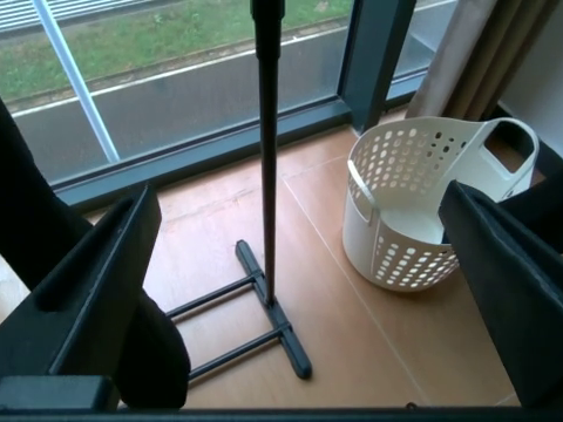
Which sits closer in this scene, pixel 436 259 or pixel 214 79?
pixel 436 259

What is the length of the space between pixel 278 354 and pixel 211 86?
0.78m

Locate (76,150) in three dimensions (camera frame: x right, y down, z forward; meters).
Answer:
(-0.602, -0.178, 1.111)

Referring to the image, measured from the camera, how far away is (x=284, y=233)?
48.93 inches

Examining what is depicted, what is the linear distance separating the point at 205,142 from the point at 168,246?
0.37m

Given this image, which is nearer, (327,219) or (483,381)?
(483,381)

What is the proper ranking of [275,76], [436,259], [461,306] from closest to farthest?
1. [275,76]
2. [436,259]
3. [461,306]

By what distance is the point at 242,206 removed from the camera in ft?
4.14

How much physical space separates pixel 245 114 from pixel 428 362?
90.6cm

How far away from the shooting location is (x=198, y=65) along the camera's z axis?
1056 millimetres

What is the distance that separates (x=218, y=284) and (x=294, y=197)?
407 mm

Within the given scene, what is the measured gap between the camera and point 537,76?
4.061ft

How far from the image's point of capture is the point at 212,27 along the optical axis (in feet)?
3.27

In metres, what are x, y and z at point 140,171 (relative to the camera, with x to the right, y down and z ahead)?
(-0.455, -0.127, 1.224)

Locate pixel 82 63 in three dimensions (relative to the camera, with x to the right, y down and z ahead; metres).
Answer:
(-0.498, -0.370, 0.943)

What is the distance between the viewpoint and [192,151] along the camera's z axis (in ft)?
4.15

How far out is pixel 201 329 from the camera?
102.5 cm

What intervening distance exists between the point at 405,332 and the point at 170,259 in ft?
2.31

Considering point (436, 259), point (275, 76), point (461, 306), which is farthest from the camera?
point (461, 306)

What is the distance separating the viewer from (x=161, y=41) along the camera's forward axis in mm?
973

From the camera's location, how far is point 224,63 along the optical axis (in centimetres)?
108.2

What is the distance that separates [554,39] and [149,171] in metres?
1.30

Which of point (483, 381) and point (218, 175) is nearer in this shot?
point (483, 381)
